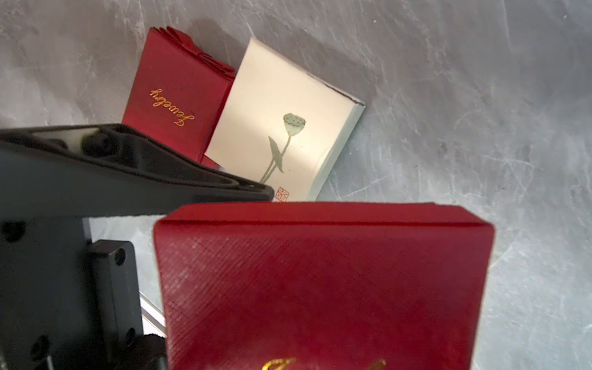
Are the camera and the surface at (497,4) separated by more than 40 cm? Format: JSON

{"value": false}

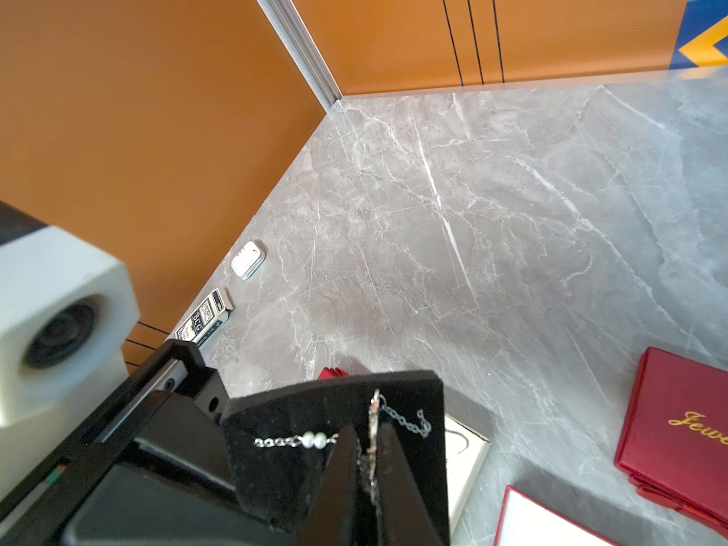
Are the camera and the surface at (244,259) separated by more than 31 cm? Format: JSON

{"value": true}

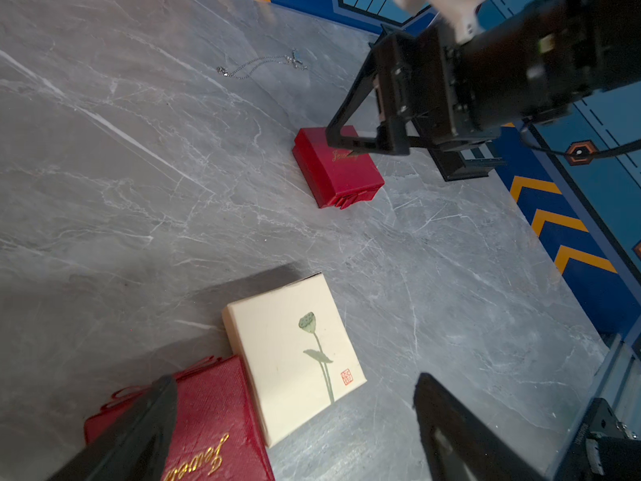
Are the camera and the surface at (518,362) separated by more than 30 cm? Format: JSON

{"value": true}

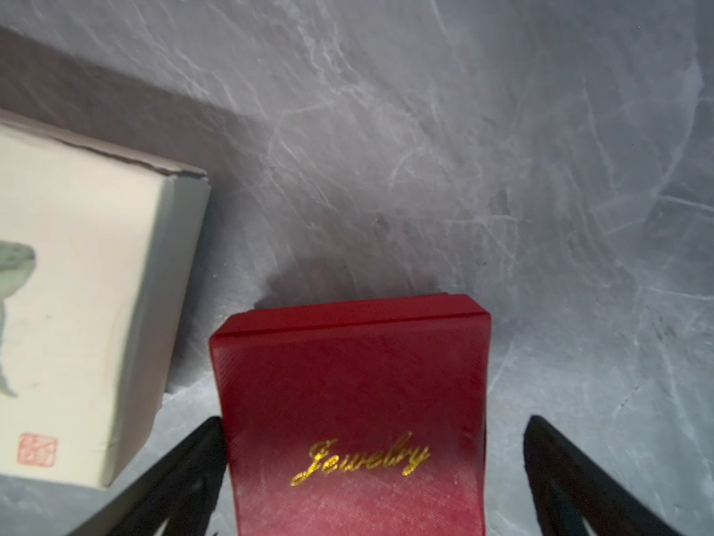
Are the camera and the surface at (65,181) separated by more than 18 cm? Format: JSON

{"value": false}

